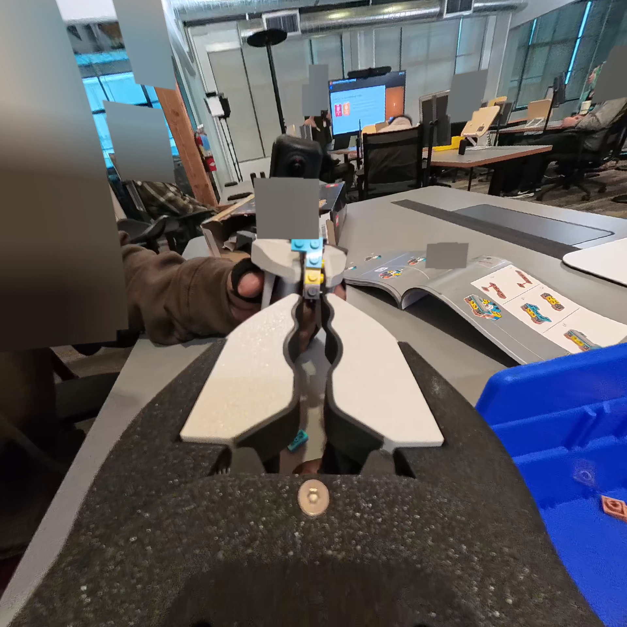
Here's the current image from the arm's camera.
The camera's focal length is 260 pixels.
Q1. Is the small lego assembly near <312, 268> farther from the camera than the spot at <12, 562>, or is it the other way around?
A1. spot at <12, 562>

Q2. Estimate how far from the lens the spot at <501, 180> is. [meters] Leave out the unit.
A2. 2.131

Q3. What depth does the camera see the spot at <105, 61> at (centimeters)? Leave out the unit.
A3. 361.5

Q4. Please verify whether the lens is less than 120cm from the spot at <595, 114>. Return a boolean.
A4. false

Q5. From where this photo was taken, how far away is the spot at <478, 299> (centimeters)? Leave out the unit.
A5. 25.8

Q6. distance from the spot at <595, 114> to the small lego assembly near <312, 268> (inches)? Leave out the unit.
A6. 160.9

